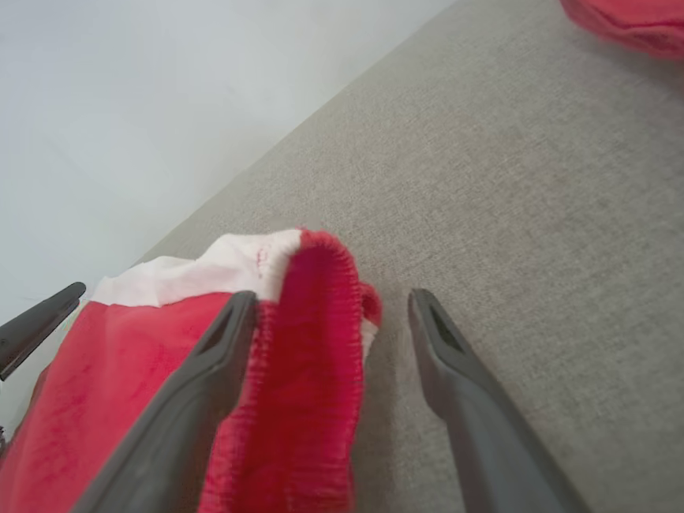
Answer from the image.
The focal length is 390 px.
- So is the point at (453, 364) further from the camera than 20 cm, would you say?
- no
